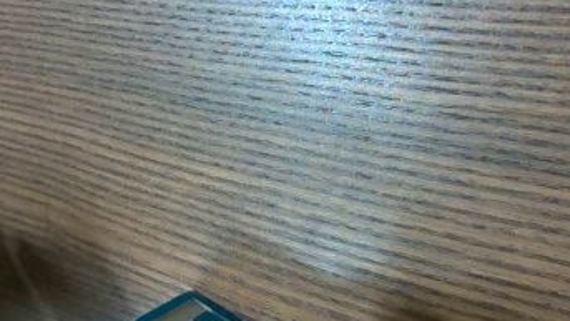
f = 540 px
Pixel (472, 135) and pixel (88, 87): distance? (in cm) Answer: 10 cm
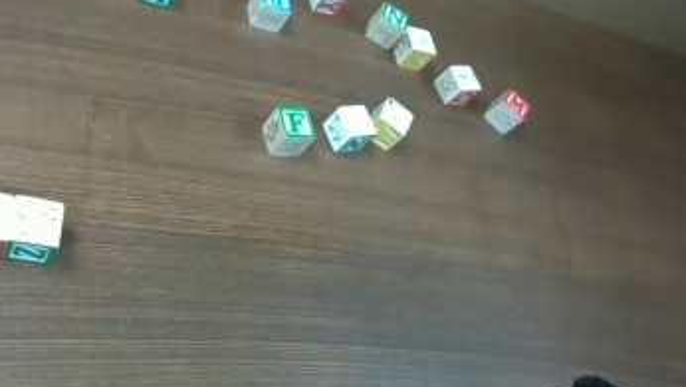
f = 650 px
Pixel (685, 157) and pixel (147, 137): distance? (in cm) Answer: 73 cm
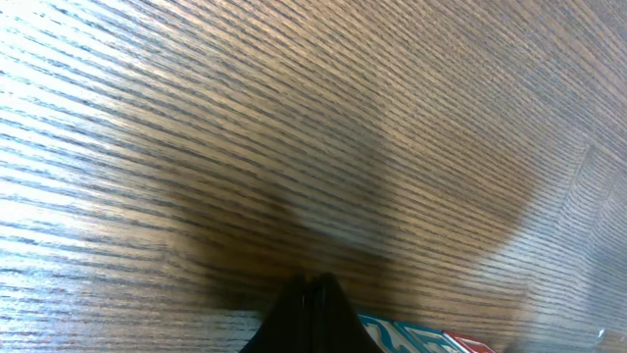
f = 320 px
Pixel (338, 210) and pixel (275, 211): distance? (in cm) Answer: 2 cm
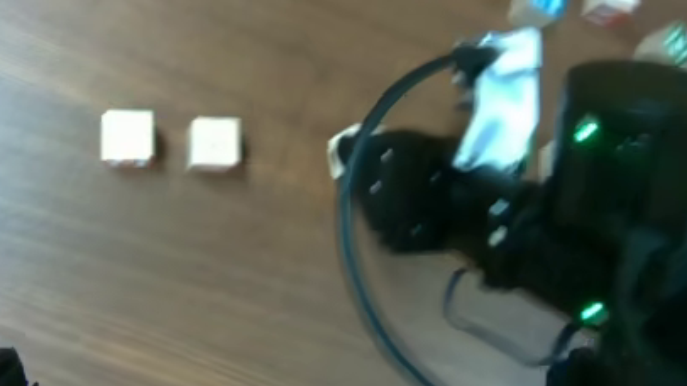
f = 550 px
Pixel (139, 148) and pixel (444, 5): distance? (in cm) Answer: 28 cm
